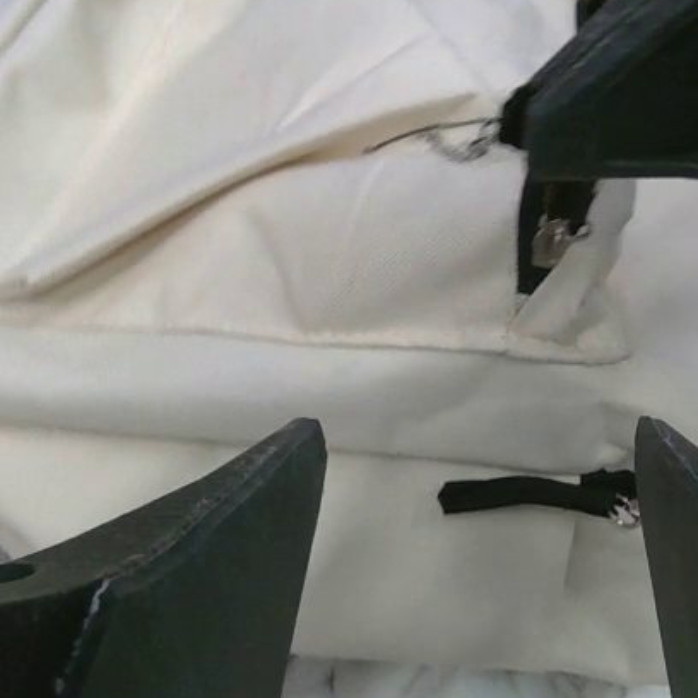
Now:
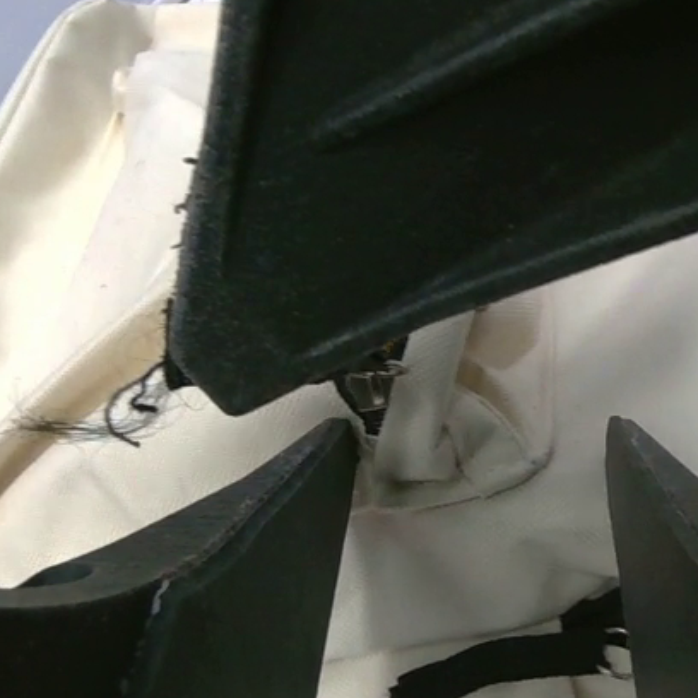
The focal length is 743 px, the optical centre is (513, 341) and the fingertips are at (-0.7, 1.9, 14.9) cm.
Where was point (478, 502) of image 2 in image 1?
[579, 366]
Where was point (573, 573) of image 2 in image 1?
[607, 444]
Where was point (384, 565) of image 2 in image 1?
[482, 394]
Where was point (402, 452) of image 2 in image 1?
[543, 311]
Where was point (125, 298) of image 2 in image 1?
[287, 83]
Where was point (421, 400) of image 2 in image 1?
[578, 273]
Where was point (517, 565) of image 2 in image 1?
[576, 423]
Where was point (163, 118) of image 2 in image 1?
out of view
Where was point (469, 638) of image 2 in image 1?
[511, 469]
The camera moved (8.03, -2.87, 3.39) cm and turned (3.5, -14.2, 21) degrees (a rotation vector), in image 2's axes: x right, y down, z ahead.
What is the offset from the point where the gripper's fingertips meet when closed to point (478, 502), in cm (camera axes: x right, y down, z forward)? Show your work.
Same point in image 1: (579, 366)
Lens distortion: small
Without the rotation = (579, 366) rotated by (-3.5, 14.2, -21) degrees = (783, 352)
Shift in x = 783 − 478 = 305 px
Pixels from centre = 783 − 513 = 270 px
Depth = (focal length × move right − pixels from centre × move ahead) ÷ shift = (743 × 8.03 − 270 × 3.39) ÷ 305 = (5966.29 − 915.3) ÷ 305 = 5050.99 ÷ 305 = 16.6 cm
Right of the camera = (x − centre x) × depth ÷ focal length = (478 − 513) × 16.6 ÷ 743 = -0.8 cm
Down from the camera = (y − centre y) × depth ÷ focal length = (502 − 341) × 16.6 ÷ 743 = 3.6 cm
From the fingertips = (right, down, depth) − fingertips = (-0.8, 3.6, 16.6) − (-0.7, 1.9, 14.9) = (-0.1, 1.7, 1.7) cm
Between the fingers? no
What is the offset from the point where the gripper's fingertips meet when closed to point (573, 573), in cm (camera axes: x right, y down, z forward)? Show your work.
Same point in image 1: (607, 444)
Lens distortion: small
Without the rotation = (607, 444) rotated by (-3.5, 14.2, -21) degrees = (845, 420)
Shift in x = 845 − 573 = 272 px
Pixels from centre = 845 − 513 = 332 px
Depth = (focal length × move right − pixels from centre × move ahead) ÷ shift = (743 × 8.03 − 332 × 3.39) ÷ 272 = (5966.29 − 1125.48) ÷ 272 = 4840.81 ÷ 272 = 17.8 cm
Right of the camera = (x − centre x) × depth ÷ focal length = (573 − 513) × 17.8 ÷ 743 = 1.4 cm
Down from the camera = (y − centre y) × depth ÷ focal length = (573 − 341) × 17.8 ÷ 743 = 5.6 cm
From the fingertips = (right, down, depth) − fingertips = (1.4, 5.6, 17.8) − (-0.7, 1.9, 14.9) = (2.1, 3.7, 2.9) cm
Between the fingers? no
